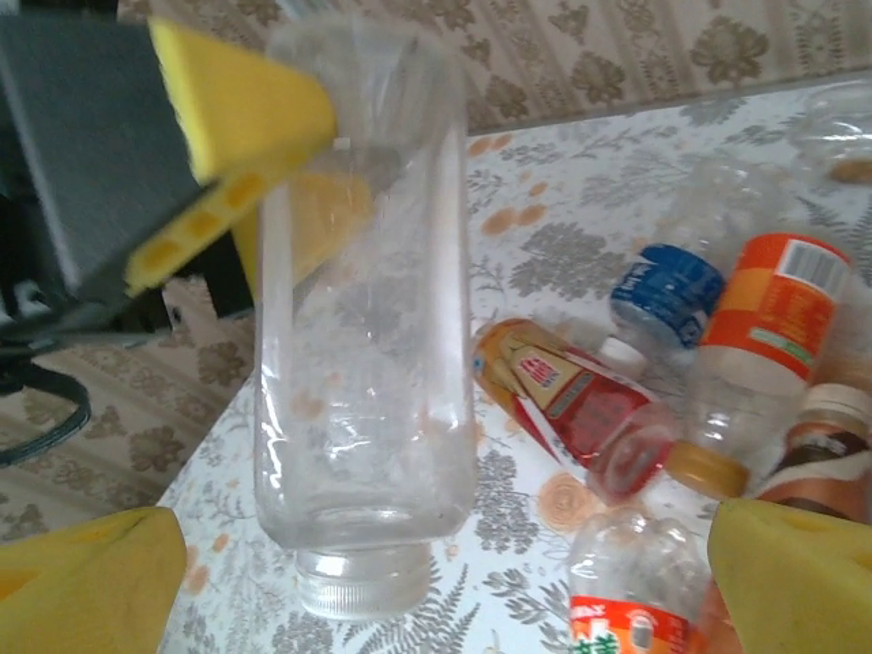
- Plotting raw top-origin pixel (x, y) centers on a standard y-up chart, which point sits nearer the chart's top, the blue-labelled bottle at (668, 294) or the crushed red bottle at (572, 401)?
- the crushed red bottle
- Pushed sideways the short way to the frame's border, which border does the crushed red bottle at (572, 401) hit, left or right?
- right
